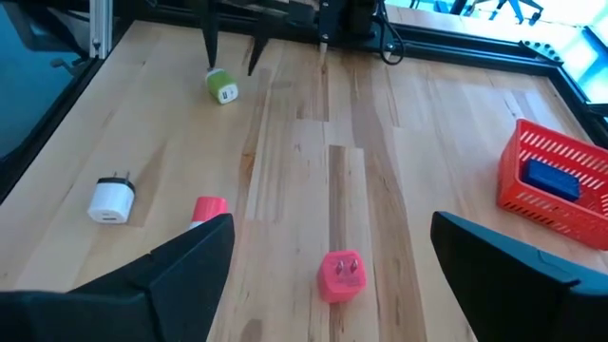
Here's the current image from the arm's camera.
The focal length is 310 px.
gripper advance to level with the block at x=543, y=176: 10 inches
lateral correction for the block at x=543, y=176: 11 inches right
remaining end effector advance to the red basket at x=577, y=218: 7 inches
end effector centering move for the red adapter at x=340, y=275: 1 inch right; 5 inches down
the red basket at x=577, y=218 lateral side vs the fingertips: right
TCP to the red adapter at x=340, y=275 along tool axis: 4 inches
